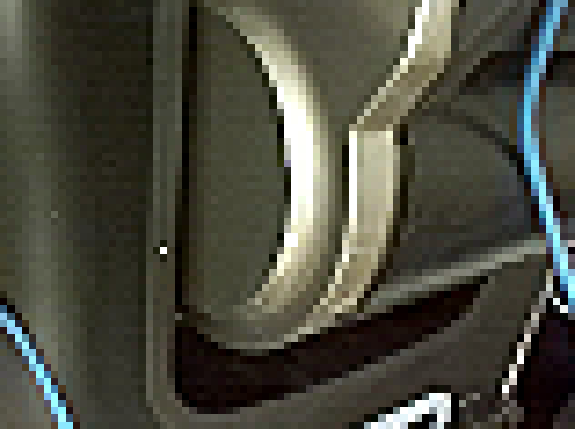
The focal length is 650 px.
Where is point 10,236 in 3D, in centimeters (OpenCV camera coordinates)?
(-9.1, 0.7, 20.3)

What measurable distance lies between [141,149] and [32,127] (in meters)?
0.039

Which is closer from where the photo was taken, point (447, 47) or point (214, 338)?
point (447, 47)

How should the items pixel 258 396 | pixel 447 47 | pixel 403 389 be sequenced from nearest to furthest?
pixel 447 47 → pixel 258 396 → pixel 403 389

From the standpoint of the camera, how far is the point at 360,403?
34.2cm

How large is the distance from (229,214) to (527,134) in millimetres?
87

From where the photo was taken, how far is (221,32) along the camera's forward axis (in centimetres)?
18.4

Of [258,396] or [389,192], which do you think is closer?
[389,192]

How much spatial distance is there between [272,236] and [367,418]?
199mm

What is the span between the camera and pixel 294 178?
17.2 centimetres

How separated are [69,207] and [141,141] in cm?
3.7

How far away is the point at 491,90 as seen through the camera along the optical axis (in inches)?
7.81

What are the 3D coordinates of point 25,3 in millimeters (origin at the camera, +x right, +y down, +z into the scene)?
(-80, -65, 191)

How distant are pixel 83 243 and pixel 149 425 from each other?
7.9 cm

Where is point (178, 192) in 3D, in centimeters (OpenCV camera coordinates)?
(-3.6, -0.7, 20.9)

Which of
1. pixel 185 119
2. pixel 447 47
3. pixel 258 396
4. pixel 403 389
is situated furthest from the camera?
pixel 403 389

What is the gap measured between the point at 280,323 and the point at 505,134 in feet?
0.286

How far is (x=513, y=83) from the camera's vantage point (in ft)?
0.672

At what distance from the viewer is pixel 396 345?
0.316m

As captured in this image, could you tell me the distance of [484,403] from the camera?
0.416 m

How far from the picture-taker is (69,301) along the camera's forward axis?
0.707ft

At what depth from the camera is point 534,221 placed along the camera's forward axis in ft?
0.771
